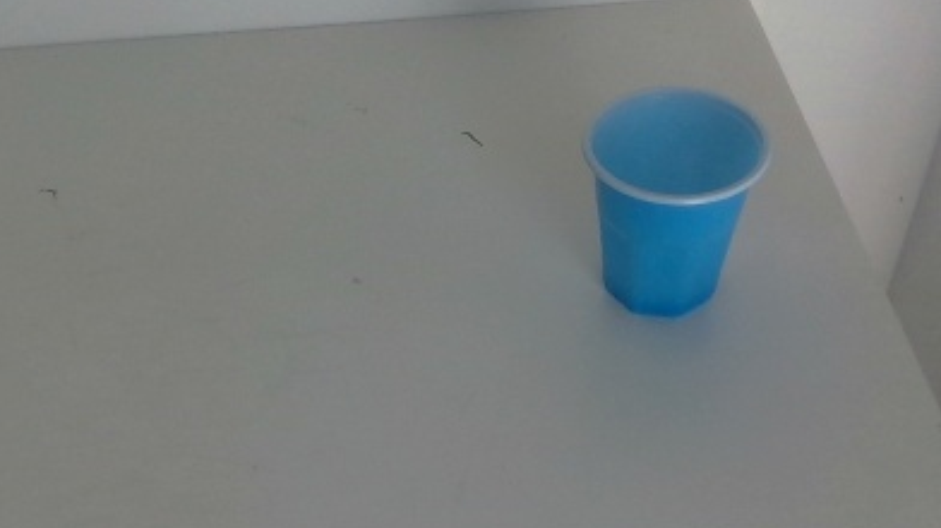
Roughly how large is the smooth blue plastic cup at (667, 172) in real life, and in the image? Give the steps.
Physical size ~ 9.2 cm
Edge pixels: (615, 296), (701, 92)
Size in the image = sqrt((701 - 615)**2 + (296 - 92)**2) = 221 px
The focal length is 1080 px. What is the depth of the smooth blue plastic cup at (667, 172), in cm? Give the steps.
Depth = focal length * physical size / size in the image = 1080 * 9.2 / 221 = 45.0 cm
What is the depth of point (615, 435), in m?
0.43
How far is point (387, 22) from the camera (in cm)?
64.4
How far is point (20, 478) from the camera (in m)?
0.43
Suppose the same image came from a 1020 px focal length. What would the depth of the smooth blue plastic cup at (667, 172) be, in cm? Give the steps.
Depth = focal length * physical size / size in the image = 1020 * 9.2 / 221 = 42.5 cm
